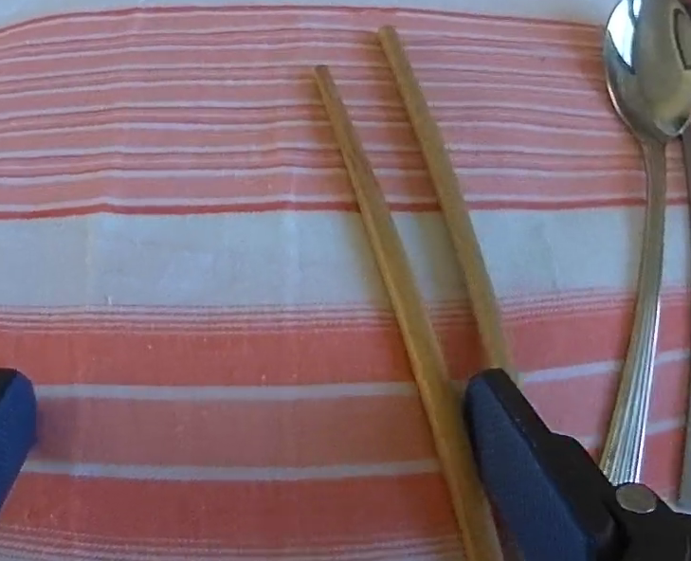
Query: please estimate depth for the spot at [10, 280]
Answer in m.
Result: Approx. 0.121m.
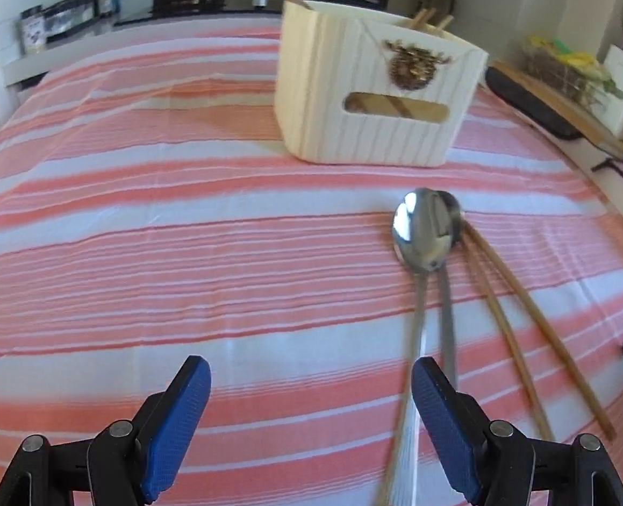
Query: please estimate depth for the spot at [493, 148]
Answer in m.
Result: Approx. 0.361m.
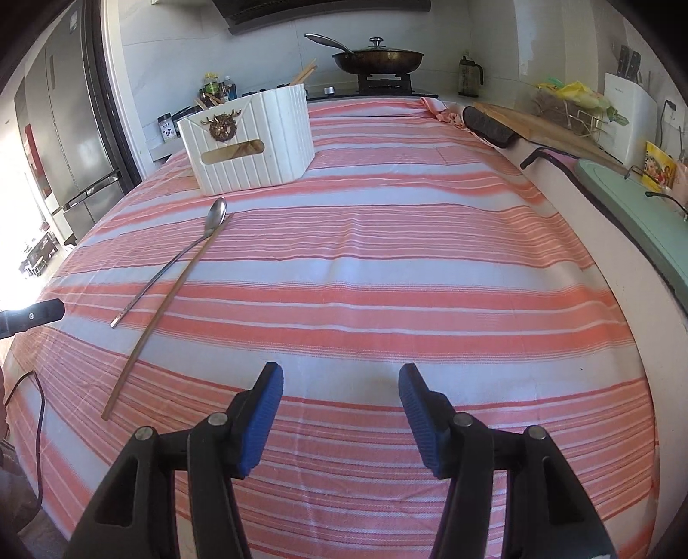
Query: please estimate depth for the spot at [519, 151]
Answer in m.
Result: Approx. 0.258m.
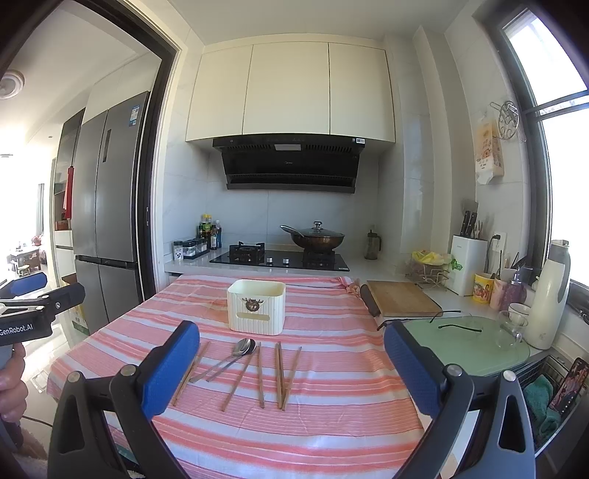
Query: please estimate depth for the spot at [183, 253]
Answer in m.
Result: Approx. 1.213m.
